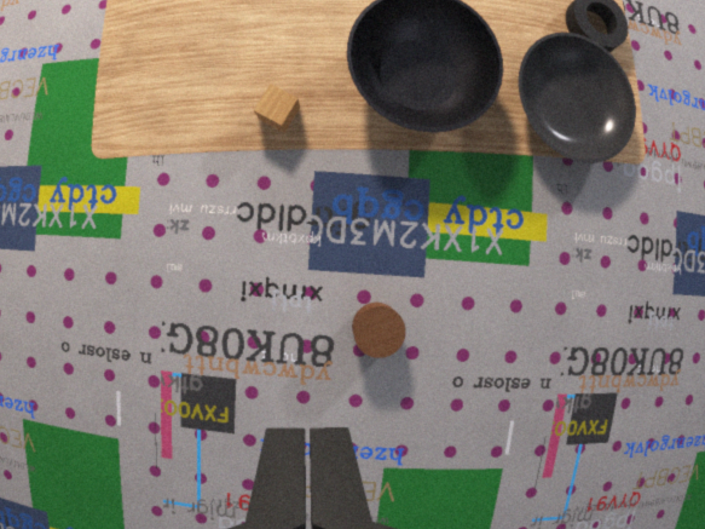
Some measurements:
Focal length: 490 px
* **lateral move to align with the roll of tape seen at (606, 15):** 26.9 cm to the right.
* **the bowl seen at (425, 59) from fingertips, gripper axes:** 9.5 cm to the right, then 11.4 cm up, then 30.0 cm forward.
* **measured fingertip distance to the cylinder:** 23.6 cm.
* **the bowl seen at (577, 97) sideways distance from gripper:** 22.7 cm to the right.
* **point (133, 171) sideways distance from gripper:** 13.9 cm to the left.
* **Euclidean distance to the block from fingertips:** 28.3 cm.
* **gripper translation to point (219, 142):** 6.7 cm to the left, then 4.7 cm up, then 29.3 cm forward.
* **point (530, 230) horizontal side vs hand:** Right.
